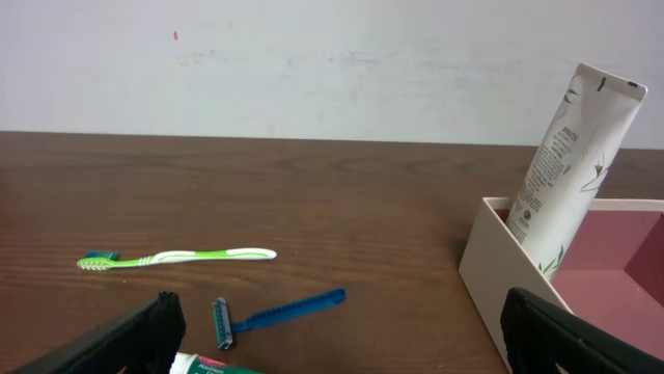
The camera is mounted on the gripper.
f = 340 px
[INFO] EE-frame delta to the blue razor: left by 5.8 cm, down by 15.5 cm, forward by 13.8 cm
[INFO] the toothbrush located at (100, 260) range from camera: 33.0 cm
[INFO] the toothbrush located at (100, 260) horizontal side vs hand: left
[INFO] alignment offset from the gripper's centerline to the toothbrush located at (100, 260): left by 23.2 cm, down by 13.7 cm
